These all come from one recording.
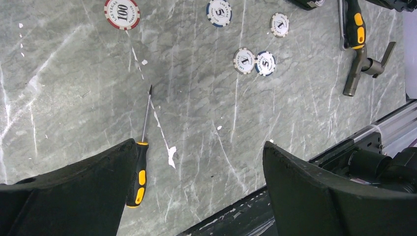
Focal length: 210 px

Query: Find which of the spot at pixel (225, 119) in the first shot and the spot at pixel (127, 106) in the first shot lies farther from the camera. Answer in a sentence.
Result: Measured from the camera, the farther of the spot at pixel (225, 119) in the first shot and the spot at pixel (127, 106) in the first shot is the spot at pixel (225, 119) in the first shot.
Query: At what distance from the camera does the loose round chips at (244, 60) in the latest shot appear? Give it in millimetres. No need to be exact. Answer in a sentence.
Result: Relative to the camera, the loose round chips at (244, 60) in the latest shot sits at a depth of 328 mm.
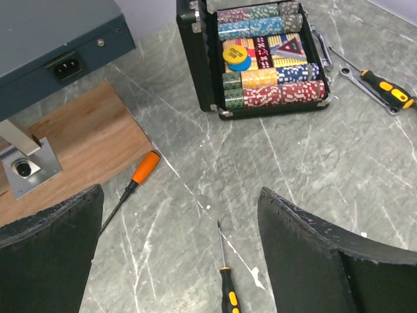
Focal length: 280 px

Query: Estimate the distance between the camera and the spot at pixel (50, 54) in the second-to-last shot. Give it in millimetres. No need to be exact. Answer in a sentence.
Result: The distance from the camera to the spot at pixel (50, 54) in the second-to-last shot is 233 mm.
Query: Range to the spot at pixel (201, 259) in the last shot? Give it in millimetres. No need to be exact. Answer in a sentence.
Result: Looking through the camera, the spot at pixel (201, 259) in the last shot is about 445 mm away.
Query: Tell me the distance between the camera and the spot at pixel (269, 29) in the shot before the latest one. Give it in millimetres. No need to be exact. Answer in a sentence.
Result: From where the picture was taken, the spot at pixel (269, 29) in the shot before the latest one is about 343 mm away.
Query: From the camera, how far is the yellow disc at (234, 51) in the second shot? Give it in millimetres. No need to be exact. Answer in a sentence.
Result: From where the picture was taken, the yellow disc at (234, 51) in the second shot is about 589 mm away.
